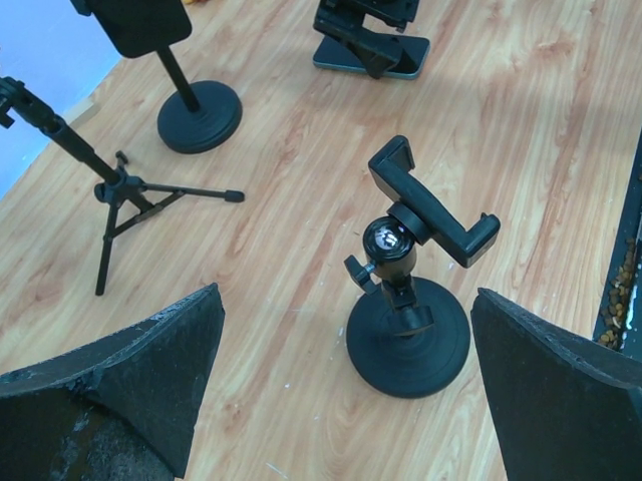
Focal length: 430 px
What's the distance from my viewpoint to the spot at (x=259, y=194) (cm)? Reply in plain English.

Seen from the camera, the spot at (x=259, y=194) lies at a depth of 50.8 cm.

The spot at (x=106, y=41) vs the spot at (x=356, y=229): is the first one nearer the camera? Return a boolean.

False

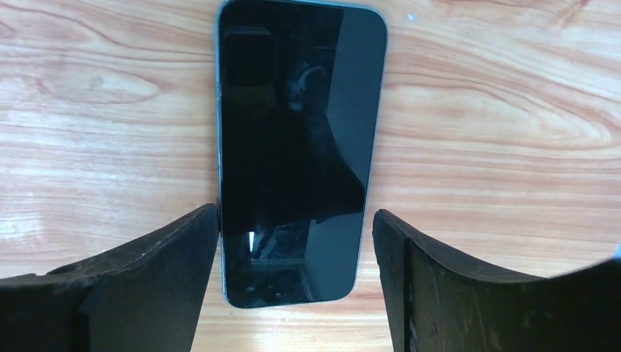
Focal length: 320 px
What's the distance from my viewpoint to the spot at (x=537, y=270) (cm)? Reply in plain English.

Seen from the camera, the spot at (x=537, y=270) lies at a depth of 20.9 cm.

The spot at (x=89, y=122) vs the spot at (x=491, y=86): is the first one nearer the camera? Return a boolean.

True

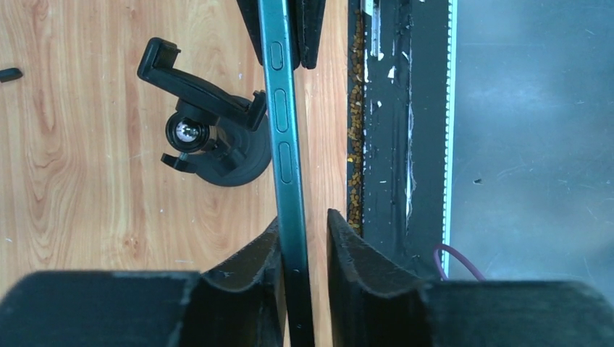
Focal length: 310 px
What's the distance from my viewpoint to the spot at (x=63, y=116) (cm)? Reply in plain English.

Seen from the camera, the spot at (x=63, y=116) lies at a depth of 36.4 cm.

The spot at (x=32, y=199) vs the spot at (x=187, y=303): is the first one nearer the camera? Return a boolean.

False

